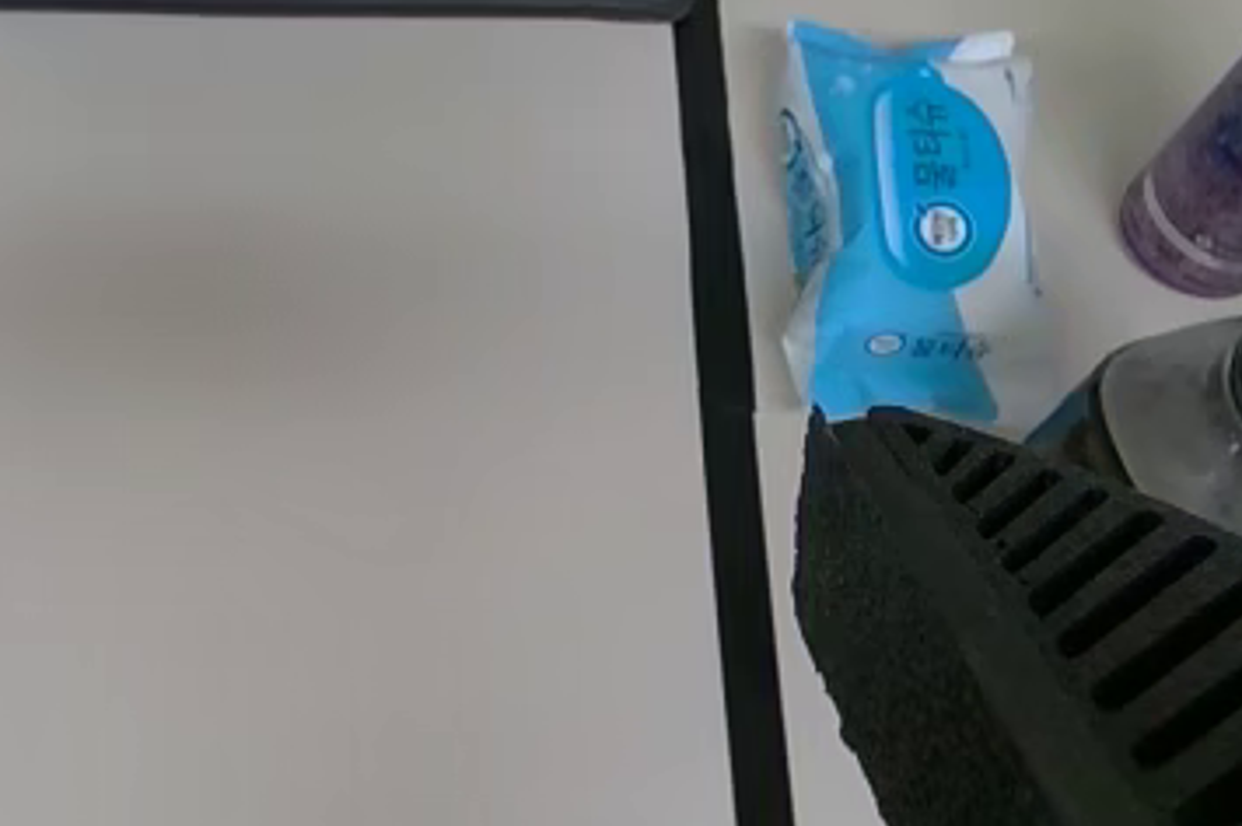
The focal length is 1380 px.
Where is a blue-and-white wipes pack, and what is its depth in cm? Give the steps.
Location: (907, 138)
Opposite edges: (788, 227), (1030, 227)
Size in the image = 1030 - 788 = 242 px
Actual size ≈ 8.0 cm
Distance = focal length · actual size / size in the image = 1380 · 8.0 / 242 = 45.6 cm
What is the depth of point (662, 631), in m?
0.441
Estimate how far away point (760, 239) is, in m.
0.502
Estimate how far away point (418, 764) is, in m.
0.422
